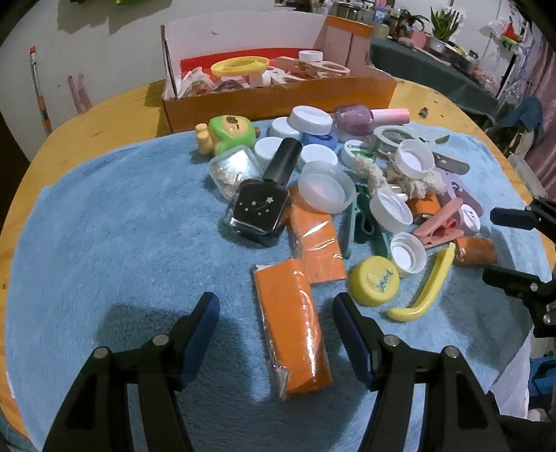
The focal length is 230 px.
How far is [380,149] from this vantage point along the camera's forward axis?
166 millimetres

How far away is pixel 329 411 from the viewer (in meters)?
0.09

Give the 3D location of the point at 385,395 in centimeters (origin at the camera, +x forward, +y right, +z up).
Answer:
(4.6, 3.2, -4.9)

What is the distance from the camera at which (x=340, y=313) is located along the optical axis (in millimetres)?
101

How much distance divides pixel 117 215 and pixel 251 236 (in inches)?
4.41

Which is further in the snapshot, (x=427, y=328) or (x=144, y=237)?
(x=144, y=237)

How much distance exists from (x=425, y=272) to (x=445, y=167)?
0.12 metres

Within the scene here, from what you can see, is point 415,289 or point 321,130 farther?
point 321,130

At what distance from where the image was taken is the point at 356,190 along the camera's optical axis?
15.4cm

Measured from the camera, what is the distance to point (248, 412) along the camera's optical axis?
86mm

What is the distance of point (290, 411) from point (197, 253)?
10.8 centimetres

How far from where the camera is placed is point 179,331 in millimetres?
77

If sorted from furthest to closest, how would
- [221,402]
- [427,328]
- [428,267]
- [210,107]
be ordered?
[210,107] > [428,267] > [427,328] > [221,402]

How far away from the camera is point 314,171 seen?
0.490 feet

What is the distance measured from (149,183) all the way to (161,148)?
0.134ft

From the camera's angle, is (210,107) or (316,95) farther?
(316,95)

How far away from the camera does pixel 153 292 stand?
0.384 feet

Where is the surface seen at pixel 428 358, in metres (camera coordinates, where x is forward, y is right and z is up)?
(0.061, 0.059, -0.050)

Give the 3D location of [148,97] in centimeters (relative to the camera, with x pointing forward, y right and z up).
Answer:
(26.3, -19.9, 20.3)

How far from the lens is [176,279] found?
4.82 inches

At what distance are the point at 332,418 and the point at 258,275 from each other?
9.3cm

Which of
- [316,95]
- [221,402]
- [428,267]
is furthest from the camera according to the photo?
[316,95]

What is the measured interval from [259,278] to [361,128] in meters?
0.16
